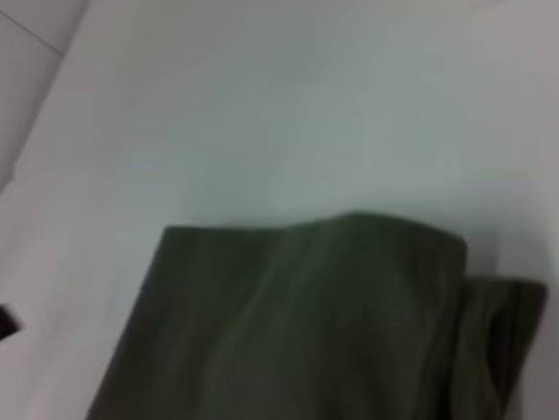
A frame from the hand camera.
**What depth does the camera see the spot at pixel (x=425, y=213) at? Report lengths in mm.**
301 millimetres.

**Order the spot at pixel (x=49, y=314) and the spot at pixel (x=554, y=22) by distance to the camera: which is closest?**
The spot at pixel (x=554, y=22).

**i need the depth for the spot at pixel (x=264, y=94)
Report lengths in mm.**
466 millimetres.

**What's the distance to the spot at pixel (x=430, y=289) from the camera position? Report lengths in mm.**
243 millimetres.

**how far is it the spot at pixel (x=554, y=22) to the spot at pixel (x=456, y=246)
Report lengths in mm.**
141 millimetres.

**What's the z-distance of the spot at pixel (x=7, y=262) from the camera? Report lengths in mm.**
689 millimetres.

